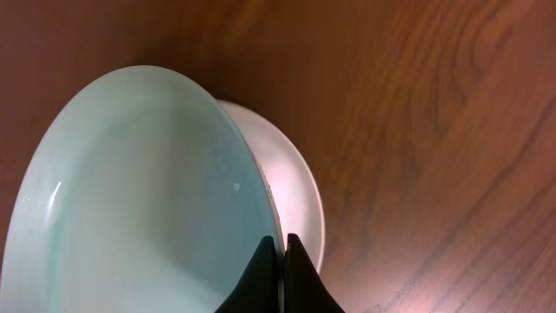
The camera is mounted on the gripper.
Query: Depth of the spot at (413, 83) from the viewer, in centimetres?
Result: 21.4
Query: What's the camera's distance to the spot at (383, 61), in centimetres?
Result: 21.9
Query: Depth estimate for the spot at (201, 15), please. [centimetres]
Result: 24.3
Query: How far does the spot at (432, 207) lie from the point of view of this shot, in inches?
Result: 8.1
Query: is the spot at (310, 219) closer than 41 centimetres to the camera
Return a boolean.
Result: true
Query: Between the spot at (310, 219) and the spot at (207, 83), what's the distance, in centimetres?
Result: 13.9
